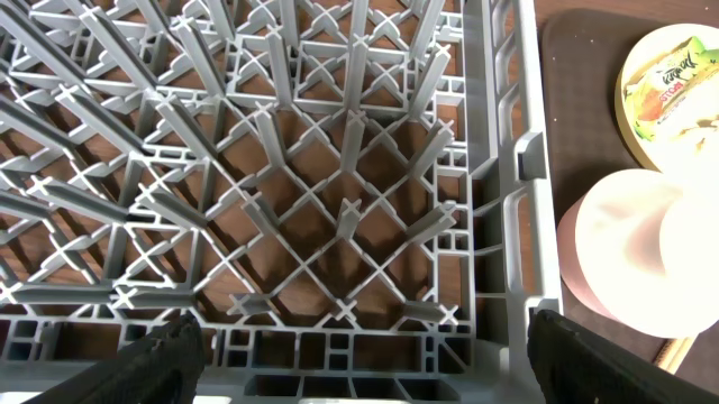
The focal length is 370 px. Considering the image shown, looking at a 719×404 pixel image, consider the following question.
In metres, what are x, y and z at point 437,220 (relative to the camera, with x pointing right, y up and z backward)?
(0.044, -0.010, -0.213)

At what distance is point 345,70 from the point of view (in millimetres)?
317

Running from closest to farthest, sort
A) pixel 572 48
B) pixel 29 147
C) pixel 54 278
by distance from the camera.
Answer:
pixel 54 278 < pixel 29 147 < pixel 572 48

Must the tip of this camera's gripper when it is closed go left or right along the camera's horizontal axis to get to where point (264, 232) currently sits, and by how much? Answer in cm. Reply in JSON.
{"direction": "left", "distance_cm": 6.9}

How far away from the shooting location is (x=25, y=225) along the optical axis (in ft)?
0.859

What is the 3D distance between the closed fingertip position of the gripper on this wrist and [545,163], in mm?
165

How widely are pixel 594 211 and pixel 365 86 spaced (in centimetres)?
20.2

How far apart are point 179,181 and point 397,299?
0.619 feet

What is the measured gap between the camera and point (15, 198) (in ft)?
0.760

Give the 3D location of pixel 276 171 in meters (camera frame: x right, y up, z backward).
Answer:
(-0.068, 0.025, -0.289)

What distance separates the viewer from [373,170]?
0.298 m

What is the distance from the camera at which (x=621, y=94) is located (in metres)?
0.321

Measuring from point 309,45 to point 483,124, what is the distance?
16.1 centimetres

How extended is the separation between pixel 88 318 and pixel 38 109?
6.73 inches

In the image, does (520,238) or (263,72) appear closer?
(520,238)

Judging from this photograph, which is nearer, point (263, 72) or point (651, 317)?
point (651, 317)

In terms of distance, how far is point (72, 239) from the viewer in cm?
26.5

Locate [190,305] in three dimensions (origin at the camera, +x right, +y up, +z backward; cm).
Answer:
(-11.9, -7.1, -25.0)

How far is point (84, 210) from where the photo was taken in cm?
21.8

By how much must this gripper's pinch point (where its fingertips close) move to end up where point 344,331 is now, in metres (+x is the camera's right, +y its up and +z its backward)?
(-0.012, -0.057, -0.162)

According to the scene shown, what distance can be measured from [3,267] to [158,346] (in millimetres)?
265

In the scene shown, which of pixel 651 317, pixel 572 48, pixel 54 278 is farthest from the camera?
pixel 572 48

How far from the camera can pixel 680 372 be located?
0.929 feet

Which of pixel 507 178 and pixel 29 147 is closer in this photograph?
pixel 507 178

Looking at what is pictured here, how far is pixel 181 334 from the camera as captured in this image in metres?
0.085

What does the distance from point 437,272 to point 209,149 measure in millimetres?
194

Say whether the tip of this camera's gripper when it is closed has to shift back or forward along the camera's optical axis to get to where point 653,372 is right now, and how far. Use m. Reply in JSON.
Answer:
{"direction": "back", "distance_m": 0.033}
